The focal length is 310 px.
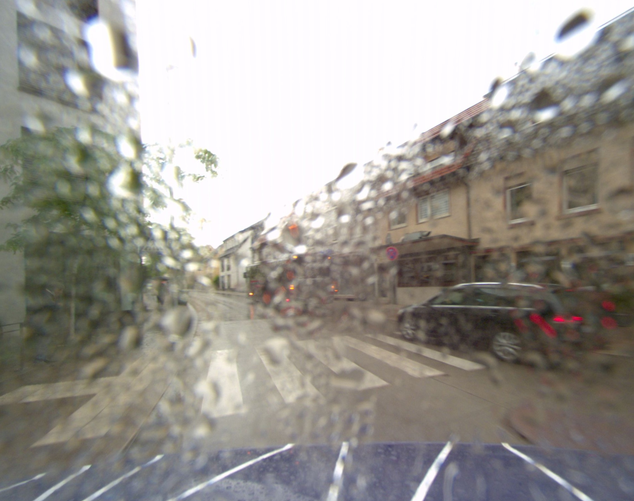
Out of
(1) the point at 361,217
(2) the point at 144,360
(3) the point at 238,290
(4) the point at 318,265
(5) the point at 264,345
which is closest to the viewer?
(2) the point at 144,360

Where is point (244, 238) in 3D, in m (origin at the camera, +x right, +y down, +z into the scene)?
(-10.50, -1.60, 47.53)

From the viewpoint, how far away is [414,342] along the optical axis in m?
7.23

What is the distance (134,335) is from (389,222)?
44.9 ft

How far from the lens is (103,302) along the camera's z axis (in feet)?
38.6

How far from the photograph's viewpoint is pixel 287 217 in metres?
37.3

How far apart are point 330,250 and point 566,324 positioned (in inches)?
713

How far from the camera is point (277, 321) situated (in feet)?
43.8

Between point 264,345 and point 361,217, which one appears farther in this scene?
point 361,217

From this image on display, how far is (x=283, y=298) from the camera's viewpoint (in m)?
16.7

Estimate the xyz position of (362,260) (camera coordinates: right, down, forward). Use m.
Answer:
(3.09, 0.67, 20.39)

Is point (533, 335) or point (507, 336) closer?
point (533, 335)

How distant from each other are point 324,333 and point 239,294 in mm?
31453

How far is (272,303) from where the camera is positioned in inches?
734

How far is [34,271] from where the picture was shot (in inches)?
424

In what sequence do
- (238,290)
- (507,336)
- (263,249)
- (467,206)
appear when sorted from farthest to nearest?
1. (238,290)
2. (263,249)
3. (467,206)
4. (507,336)

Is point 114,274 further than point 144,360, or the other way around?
point 114,274

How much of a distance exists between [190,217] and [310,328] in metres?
5.12

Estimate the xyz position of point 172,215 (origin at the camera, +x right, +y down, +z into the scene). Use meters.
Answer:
(-4.13, -0.95, 9.62)

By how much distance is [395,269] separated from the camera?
16906 millimetres

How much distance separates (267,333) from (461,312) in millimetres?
6526

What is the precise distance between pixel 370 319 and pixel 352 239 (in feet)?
31.0

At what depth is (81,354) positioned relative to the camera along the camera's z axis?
7.85 meters
